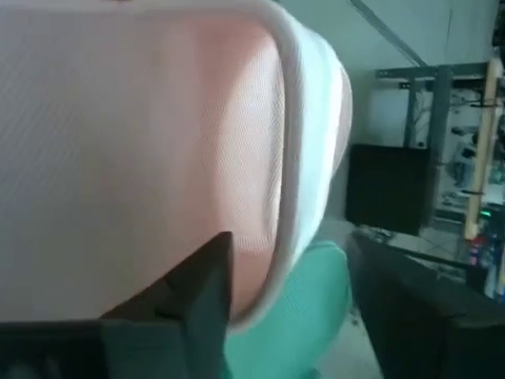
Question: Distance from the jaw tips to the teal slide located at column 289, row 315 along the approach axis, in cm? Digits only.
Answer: 5.1

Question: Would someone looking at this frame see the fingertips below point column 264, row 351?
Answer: no

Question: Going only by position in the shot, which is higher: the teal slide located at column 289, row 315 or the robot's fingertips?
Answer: the robot's fingertips

